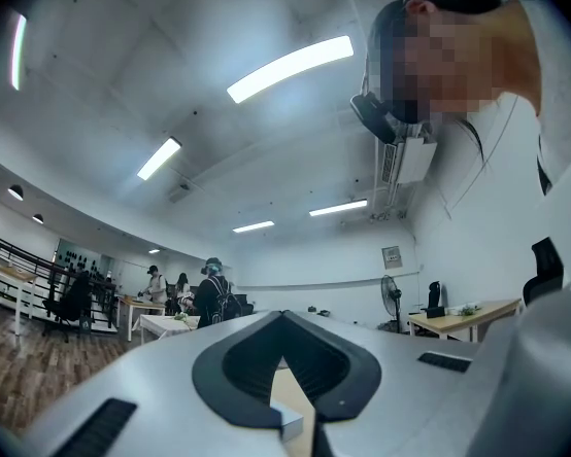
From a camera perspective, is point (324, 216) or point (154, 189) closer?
point (154, 189)

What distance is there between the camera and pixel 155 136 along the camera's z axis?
84.11 inches

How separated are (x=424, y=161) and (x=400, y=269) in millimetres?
2827

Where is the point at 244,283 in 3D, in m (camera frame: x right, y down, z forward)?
(-1.451, 1.960, 5.225)

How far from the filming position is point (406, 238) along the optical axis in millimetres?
3631

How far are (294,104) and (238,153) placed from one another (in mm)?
1259

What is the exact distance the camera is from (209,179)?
3096mm

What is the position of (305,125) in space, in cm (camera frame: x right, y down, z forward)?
(31.6, -164.9, 220.3)

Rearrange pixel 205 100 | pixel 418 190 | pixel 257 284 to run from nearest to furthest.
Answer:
1. pixel 205 100
2. pixel 418 190
3. pixel 257 284

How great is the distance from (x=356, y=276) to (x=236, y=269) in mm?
4129

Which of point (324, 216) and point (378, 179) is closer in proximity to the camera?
point (378, 179)

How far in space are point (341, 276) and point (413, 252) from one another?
2.100 meters

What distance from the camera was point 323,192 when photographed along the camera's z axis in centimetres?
365.3

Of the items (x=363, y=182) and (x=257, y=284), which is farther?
(x=257, y=284)

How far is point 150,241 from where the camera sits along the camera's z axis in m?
2.960

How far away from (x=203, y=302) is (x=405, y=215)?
16.487ft

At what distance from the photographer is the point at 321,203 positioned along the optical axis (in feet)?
13.180

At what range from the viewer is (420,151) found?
1.703 metres

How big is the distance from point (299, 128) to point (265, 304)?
4907mm

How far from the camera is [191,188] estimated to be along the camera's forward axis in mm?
3340

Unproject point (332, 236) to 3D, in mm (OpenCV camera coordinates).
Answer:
(1413, 229, 4550)

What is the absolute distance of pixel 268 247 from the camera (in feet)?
17.409

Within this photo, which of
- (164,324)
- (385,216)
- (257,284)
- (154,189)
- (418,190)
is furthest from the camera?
(257,284)
